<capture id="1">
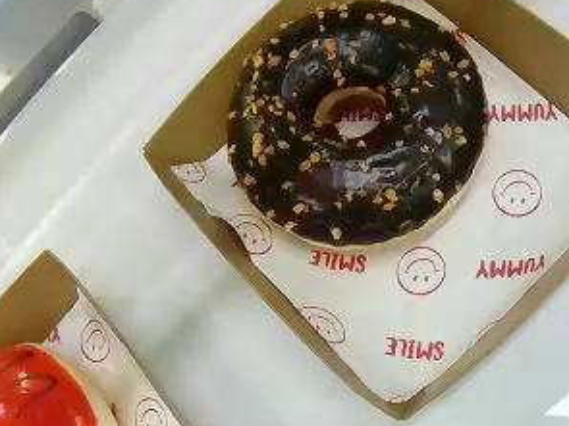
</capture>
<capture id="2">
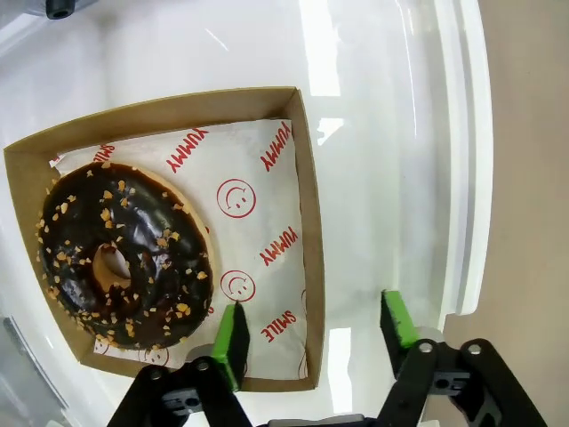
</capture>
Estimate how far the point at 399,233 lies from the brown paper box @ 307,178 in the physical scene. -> The brown paper box @ 307,178 and the point at 399,233 sit about 5.2 centimeters from each other.
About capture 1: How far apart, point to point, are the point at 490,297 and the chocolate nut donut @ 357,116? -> The estimated distance from the chocolate nut donut @ 357,116 to the point at 490,297 is 7.8 centimeters.
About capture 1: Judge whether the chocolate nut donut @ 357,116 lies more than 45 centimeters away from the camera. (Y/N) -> N
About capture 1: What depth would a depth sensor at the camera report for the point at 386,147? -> Looking through the camera, the point at 386,147 is about 22.9 centimeters away.
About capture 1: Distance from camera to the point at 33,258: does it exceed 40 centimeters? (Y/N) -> N
